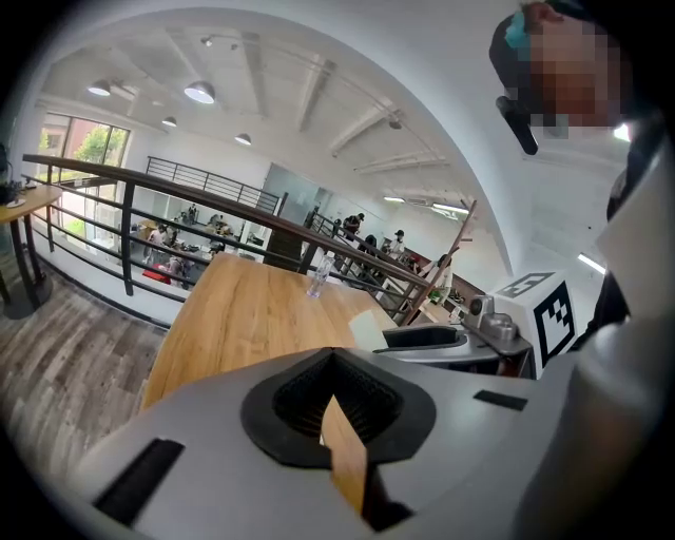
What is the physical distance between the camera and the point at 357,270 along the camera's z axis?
290.5cm

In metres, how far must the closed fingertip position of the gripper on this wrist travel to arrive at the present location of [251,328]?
0.408

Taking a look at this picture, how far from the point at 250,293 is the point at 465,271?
4.943 m

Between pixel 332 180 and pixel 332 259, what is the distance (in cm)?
595.9

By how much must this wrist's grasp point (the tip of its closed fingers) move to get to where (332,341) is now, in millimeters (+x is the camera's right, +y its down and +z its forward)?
(-12, 183, 413)

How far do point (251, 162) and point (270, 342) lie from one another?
616.2 centimetres

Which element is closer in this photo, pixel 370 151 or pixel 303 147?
pixel 370 151

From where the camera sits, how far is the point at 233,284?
0.540 metres

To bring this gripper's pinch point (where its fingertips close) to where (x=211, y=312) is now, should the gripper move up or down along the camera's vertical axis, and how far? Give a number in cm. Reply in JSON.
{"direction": "down", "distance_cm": 6.3}

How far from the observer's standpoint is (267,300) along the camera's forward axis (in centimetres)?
55.8

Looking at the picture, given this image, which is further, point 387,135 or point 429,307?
point 387,135

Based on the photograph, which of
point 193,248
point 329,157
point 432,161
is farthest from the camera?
point 329,157

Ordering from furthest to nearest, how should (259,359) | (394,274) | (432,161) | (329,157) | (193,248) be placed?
(329,157) → (193,248) → (432,161) → (394,274) → (259,359)

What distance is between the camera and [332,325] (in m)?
0.601

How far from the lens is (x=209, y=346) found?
0.306 metres

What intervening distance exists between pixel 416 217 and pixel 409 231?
1.826 ft

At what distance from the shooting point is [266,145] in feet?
13.870

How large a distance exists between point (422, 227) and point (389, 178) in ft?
6.449

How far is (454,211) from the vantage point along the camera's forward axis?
10.910ft

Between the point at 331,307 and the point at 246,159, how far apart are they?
6.064 metres

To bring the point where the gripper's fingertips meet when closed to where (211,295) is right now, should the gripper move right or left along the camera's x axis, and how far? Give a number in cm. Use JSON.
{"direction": "left", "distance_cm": 40.0}

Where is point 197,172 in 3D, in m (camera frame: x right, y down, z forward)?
(-4.414, -3.247, 3.742)

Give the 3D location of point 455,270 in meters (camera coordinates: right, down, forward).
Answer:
(3.402, -0.048, 3.874)

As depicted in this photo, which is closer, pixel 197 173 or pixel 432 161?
pixel 432 161

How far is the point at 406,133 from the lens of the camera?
8.326ft

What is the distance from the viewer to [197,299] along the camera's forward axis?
396mm

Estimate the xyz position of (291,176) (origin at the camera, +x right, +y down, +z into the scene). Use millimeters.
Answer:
(-1630, -3694, 5534)
